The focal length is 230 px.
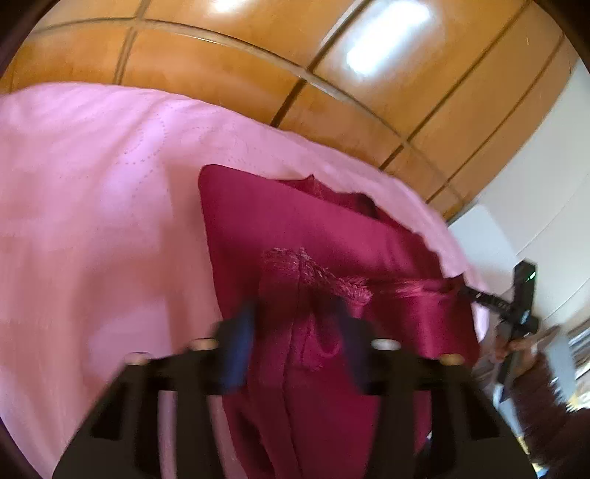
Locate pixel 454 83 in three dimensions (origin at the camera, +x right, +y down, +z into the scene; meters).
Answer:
(0.463, -0.470, 0.407)

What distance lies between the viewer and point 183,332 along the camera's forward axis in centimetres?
12.9

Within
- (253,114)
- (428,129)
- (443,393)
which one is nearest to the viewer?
(443,393)

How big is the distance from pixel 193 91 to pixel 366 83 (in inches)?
15.24

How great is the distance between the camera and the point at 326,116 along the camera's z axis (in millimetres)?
493

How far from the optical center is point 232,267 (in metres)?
0.15

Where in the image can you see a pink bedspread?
[92,221]

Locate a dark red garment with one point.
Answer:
(295,236)

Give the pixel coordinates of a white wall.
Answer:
[535, 184]

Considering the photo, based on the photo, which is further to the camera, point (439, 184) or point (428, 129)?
point (439, 184)

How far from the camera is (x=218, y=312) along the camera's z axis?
15.1cm

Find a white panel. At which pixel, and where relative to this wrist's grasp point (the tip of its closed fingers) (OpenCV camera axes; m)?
(479, 236), offset (0.988, -0.081, 0.792)

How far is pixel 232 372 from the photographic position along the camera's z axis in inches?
2.90

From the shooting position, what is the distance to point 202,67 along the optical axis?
31.1 centimetres

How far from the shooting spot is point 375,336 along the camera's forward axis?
8.6 cm

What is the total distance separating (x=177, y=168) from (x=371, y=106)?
19.72 inches

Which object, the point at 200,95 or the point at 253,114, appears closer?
the point at 200,95

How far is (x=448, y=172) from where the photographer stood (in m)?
0.75

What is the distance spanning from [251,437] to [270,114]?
545 millimetres

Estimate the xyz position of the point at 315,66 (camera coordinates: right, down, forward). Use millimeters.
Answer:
(42, -378, 370)

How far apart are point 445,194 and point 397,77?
2.174ft
